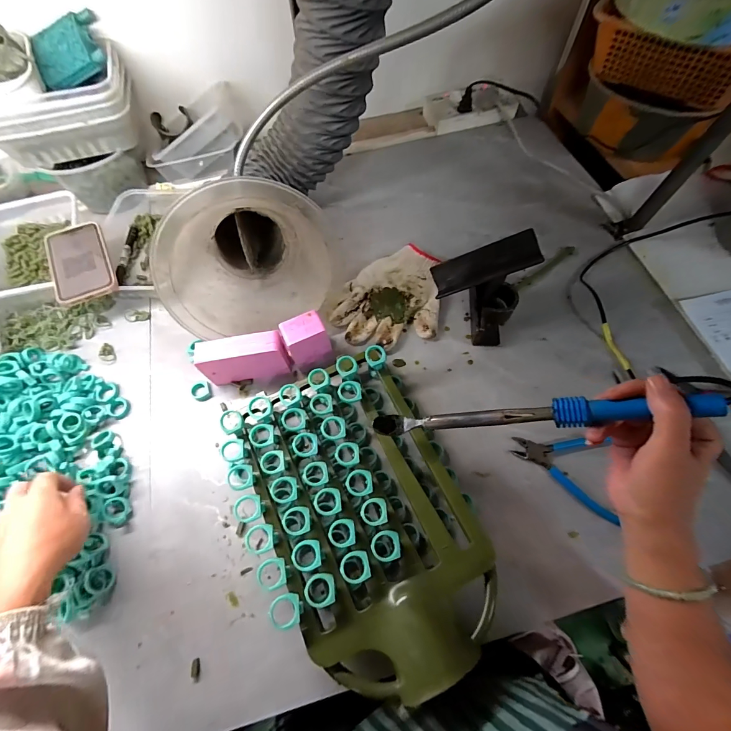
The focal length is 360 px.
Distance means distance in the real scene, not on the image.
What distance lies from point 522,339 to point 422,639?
1.279ft

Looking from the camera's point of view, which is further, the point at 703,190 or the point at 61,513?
the point at 703,190

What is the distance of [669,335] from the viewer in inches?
20.43

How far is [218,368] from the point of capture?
472 mm

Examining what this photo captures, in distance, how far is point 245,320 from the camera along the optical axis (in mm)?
509

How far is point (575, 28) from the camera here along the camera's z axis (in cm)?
70.5

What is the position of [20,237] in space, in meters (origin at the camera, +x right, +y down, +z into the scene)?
(-0.599, -0.222, 0.624)

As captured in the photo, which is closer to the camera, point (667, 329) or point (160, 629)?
point (160, 629)

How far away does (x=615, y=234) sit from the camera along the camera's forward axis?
0.631 m

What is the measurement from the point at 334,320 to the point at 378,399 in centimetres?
14.0

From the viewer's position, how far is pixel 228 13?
2.261ft

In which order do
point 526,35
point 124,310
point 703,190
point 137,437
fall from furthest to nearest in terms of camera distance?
point 526,35 → point 703,190 → point 124,310 → point 137,437

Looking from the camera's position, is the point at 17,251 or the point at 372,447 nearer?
the point at 372,447

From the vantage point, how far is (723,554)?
42.6 cm

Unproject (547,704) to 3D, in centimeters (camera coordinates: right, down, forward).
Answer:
(14.4, 26.9, 28.5)

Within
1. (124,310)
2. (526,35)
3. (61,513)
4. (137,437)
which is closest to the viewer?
(61,513)

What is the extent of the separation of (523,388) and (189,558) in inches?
18.18

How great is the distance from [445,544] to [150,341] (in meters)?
0.496

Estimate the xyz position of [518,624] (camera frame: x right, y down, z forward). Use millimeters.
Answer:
(155, 263, 365)

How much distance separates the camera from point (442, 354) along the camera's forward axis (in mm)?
514

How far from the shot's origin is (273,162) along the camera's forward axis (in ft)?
1.834

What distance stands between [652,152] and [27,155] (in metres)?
1.034

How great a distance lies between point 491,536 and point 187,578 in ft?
1.123
